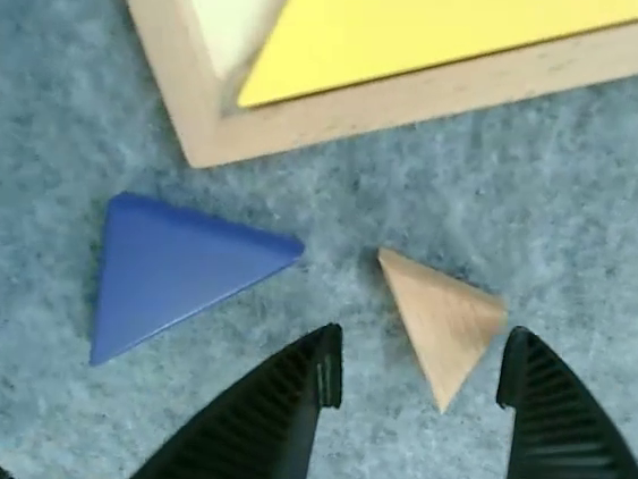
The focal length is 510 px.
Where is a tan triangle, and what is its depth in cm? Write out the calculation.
Pixel: (451, 320)
Opposite edges: (407, 332), (494, 296)
Apparent size = √((494 - 407)² + (332 - 296)²) = 94 px
True size ≈ 2.3 cm
Distance from the camera = focal length · true size / apparent size = 510 · 2.3 / 94 = 12.5 cm
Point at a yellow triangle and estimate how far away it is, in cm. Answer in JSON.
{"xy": [351, 27], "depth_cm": 9.8}
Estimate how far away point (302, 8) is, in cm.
9.7
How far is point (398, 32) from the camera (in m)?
0.098
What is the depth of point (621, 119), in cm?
11.2
